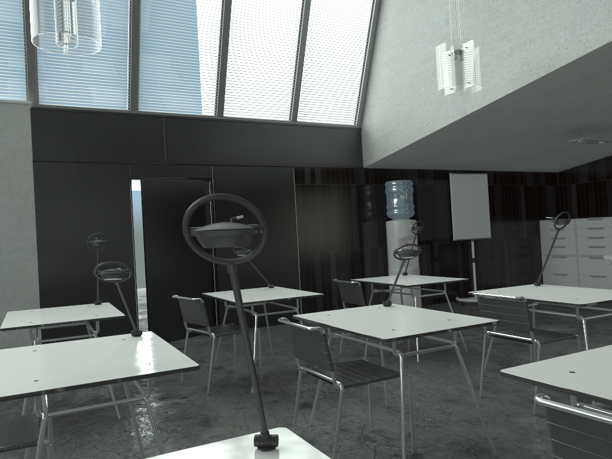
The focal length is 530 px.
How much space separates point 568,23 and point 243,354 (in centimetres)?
414

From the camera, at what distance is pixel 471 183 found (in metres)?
7.63

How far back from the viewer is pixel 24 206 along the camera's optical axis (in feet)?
16.8

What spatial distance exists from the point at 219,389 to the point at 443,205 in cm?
503

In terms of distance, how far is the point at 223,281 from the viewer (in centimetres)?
628

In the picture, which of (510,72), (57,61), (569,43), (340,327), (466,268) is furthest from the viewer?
(466,268)

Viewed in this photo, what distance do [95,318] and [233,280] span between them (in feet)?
8.69

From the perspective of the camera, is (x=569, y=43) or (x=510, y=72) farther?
(x=510, y=72)

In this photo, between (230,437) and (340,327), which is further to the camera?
(230,437)

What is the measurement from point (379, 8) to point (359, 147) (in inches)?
71.2

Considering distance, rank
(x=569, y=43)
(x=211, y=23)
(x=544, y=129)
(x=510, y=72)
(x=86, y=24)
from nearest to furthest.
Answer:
(x=86, y=24)
(x=569, y=43)
(x=510, y=72)
(x=211, y=23)
(x=544, y=129)

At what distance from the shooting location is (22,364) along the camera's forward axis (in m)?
2.11

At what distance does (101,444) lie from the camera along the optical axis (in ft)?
9.75

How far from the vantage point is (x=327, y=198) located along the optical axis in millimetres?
6962

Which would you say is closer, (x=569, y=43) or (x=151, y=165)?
(x=569, y=43)

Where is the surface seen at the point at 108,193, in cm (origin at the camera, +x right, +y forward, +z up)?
(-213, 570, 38)

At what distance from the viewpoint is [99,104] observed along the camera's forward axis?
5.70 metres

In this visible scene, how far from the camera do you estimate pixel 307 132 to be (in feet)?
22.6

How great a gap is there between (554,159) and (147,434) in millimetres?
7245

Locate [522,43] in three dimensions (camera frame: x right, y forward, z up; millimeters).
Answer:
(2020, 4941, 1736)

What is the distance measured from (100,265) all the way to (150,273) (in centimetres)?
364

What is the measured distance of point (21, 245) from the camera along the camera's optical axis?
510 cm

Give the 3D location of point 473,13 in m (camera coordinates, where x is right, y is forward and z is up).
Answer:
(1.73, 5.47, 2.23)
